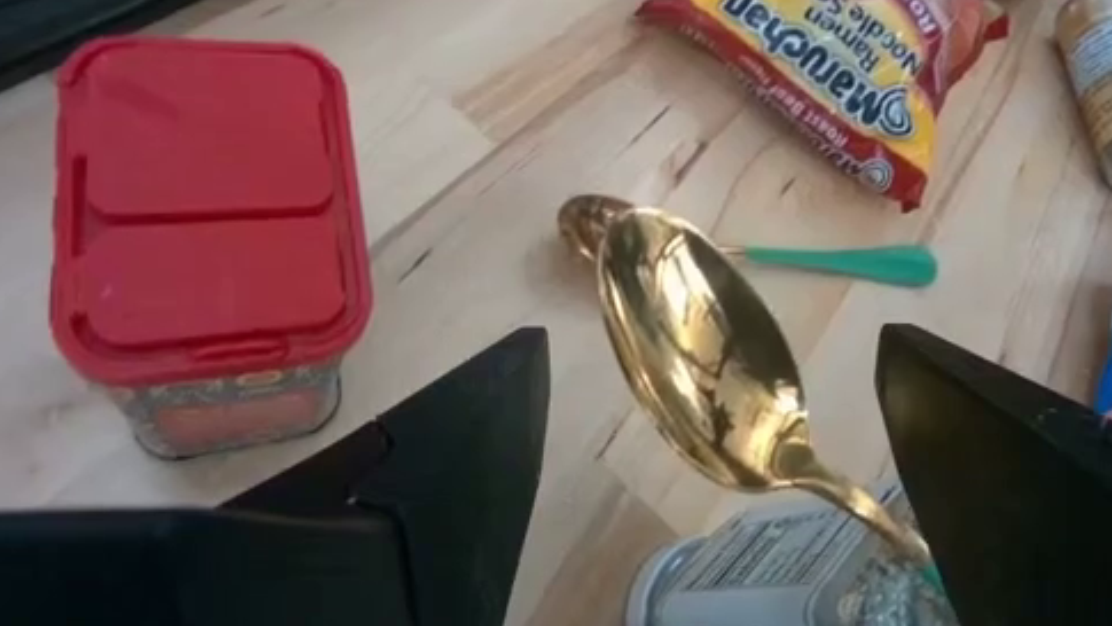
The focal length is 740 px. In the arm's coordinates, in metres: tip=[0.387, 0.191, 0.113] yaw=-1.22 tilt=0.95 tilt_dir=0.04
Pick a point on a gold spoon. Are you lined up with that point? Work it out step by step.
Gold spoon: at (709, 372)
Going straight down, the gripper lands at: (697, 380)
Offset right in the image ≈ 0.002 m
Offset up in the image ≈ 0.002 m
Image right, in the arm's axes = (cos(yaw), sin(yaw)) = (cos(-1.22), sin(-1.22)) = (0.344, -0.939)
Image up, in the arm's axes = (-sin(yaw), cos(yaw)) = (0.939, 0.344)
Move = offset right × image right + offset up × image up = 0.002 × (0.344, -0.939) + 0.002 × (0.939, 0.344) = (0.003, -0.001) m
New position = tip + move = (0.387, 0.191) + (0.003, -0.001) = (0.390, 0.190) m
Distance to move = √(0.003² + (-0.001)²) = 0.003 m
Lined up (within 0.02 m)? 0.003 < 0.02, so yes
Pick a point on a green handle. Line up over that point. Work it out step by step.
Green handle: at (833, 264)
Going straight down, the gripper lands at: (697, 380)
Offset right in the image ≈ 0.114 m
Offset up in the image ≈ 0.100 m
Image right, in the arm's axes = (cos(yaw), sin(yaw)) = (cos(-1.22), sin(-1.22)) = (0.344, -0.939)
Image up, in the arm's axes = (-sin(yaw), cos(yaw)) = (0.939, 0.344)
Move = offset right × image right + offset up × image up = 0.114 × (0.344, -0.939) + 0.100 × (0.939, 0.344) = (0.133, -0.073) m
New position = tip + move = (0.387, 0.191) + (0.133, -0.073) = (0.520, 0.118) m
Distance to move = √(0.133² + (-0.073)²) = 0.152 m
Lined up before the move (within 0.02 m)? 0.152 ≥ 0.02, so no
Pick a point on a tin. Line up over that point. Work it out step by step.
Tin: at (769, 578)
Going straight down, the gripper lands at: (697, 380)
Offset right in the image ≈ 0.037 m
Offset up in the image ≈ -0.023 m
Image right, in the arm's axes = (cos(yaw), sin(yaw)) = (cos(-1.22), sin(-1.22)) = (0.344, -0.939)
Image up, in the arm's axes = (-sin(yaw), cos(yaw)) = (0.939, 0.344)
Move = offset right × image right + offset up × image up = 0.037 × (0.344, -0.939) + (-0.023) × (0.939, 0.344) = (-0.009, -0.043) m
New position = tip + move = (0.387, 0.191) + (-0.009, -0.043) = (0.378, 0.148) m
Distance to move = √((-0.009)² + (-0.043)²) = 0.044 m
Lined up before the move (within 0.02 m)? 0.044 ≥ 0.02, so no
